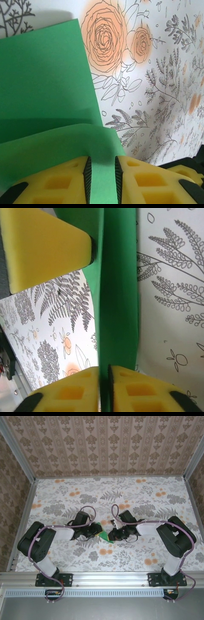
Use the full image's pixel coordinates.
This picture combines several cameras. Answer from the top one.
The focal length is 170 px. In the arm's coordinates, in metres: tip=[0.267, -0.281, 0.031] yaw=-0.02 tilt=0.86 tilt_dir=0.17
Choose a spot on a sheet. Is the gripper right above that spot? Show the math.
Sheet: pixel (26, 98)
Spot straight below the gripper: (98, 160)
Gap right in the image ≈ -0.031 m
Gap up in the image ≈ 0.042 m
Image right, in the arm's axes = (cos(yaw), sin(yaw)) = (cos(-0.02), sin(-0.02)) = (1.000, -0.020)
Image up, in the arm's axes = (-sin(yaw), cos(yaw)) = (0.020, 1.000)
Move = gap right × image right + gap up × image up = -0.031 × (1.000, -0.020) + 0.042 × (0.020, 1.000) = (-0.030, 0.043) m
New position = tip + move = (0.267, -0.281) + (-0.030, 0.043) = (0.237, -0.238) m
Length of the move = √((-0.030)² + 0.043²) = 0.052 m
Lined up (within 0.02 m)? 0.052 ≥ 0.02, so no
